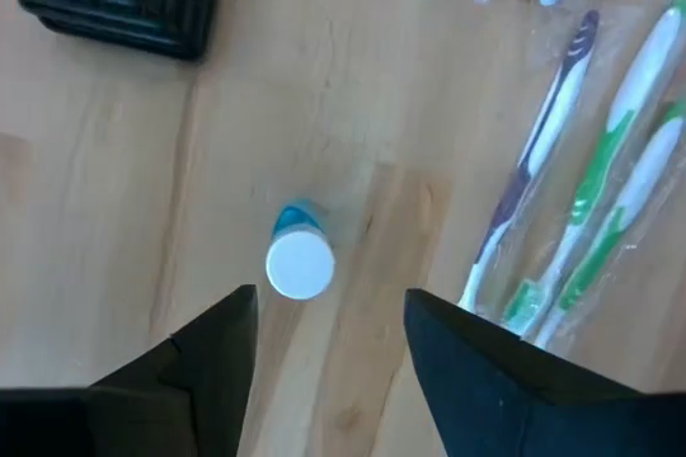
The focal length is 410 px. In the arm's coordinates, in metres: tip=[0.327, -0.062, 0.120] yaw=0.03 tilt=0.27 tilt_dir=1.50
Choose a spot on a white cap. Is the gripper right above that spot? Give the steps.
White cap: at (300, 262)
Where the gripper would land: (323, 285)
Gap right in the picture ≈ -0.008 m
Gap up in the picture ≈ 0.008 m
Picture right, in the arm's axes = (cos(yaw), sin(yaw)) = (cos(0.03), sin(0.03)) = (1.000, 0.030)
Picture up, in the arm's axes = (-sin(yaw), cos(yaw)) = (-0.030, 1.000)
Move = gap right × picture right + gap up × picture up = -0.008 × (1.000, 0.030) + 0.008 × (-0.030, 1.000) = (-0.008, 0.008) m
Target = tip + move = (0.327, -0.062) + (-0.008, 0.008) = (0.319, -0.054) m
Distance to move = √((-0.008)² + 0.008²) = 0.011 m
Lined up (within 0.02 m)? 0.011 < 0.02, so yes
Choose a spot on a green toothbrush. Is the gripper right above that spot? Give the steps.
Green toothbrush: at (529, 305)
Where the gripper would land: (323, 285)
Gap right in the picture ≈ 0.123 m
Gap up in the picture ≈ -0.030 m
Picture right, in the arm's axes = (cos(yaw), sin(yaw)) = (cos(0.03), sin(0.03)) = (1.000, 0.030)
Picture up, in the arm's axes = (-sin(yaw), cos(yaw)) = (-0.030, 1.000)
Move = gap right × picture right + gap up × picture up = 0.123 × (1.000, 0.030) + (-0.030) × (-0.030, 1.000) = (0.124, -0.026) m
Target = tip + move = (0.327, -0.062) + (0.124, -0.026) = (0.451, -0.088) m
Distance to move = √(0.124² + (-0.026)²) = 0.127 m
Lined up (within 0.02 m)? 0.127 ≥ 0.02, so no
